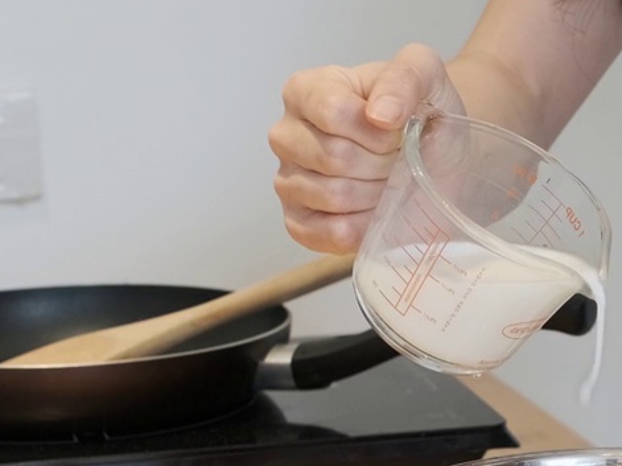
estimated depth of the black frying pan near <89, 396>: 4.5 ft.
pixel <91, 223> z distance from camera: 5.8 ft.
camera-to-glass measuring cup near <474, 244> distance: 3.8 ft.
the wooden spoon near <184, 320> camera depth: 4.8 ft.
pixel <241, 151> distance from viewpoint: 5.9 ft.
